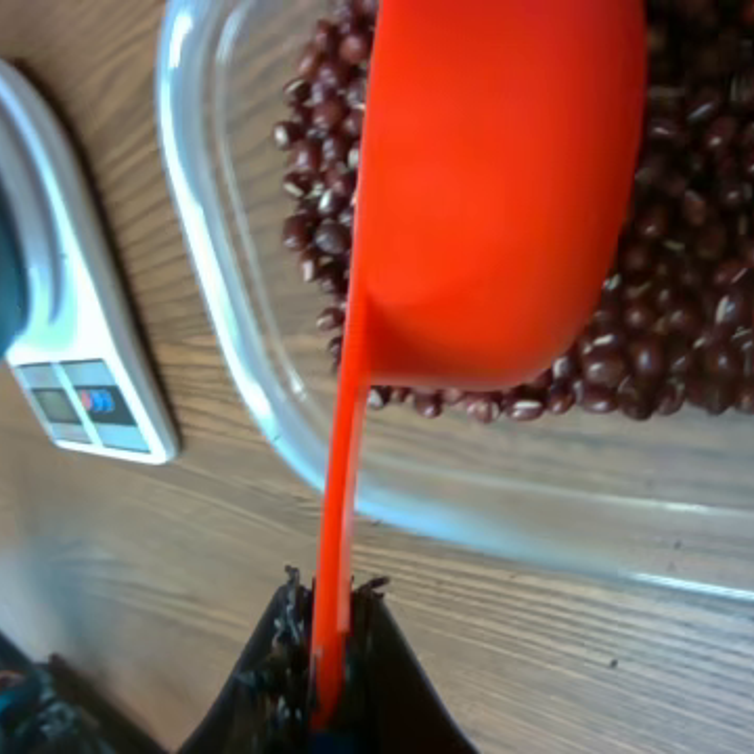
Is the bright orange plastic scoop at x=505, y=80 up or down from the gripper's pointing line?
Go up.

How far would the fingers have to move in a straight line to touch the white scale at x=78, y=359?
About 0.299 meters straight-line.

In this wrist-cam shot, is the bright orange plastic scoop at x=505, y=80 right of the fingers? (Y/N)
Y

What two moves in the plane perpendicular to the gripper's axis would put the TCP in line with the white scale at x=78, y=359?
You'd move 0.141 meters left and 0.069 meters down.

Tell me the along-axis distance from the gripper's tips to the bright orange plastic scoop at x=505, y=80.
Something like 0.022 meters.

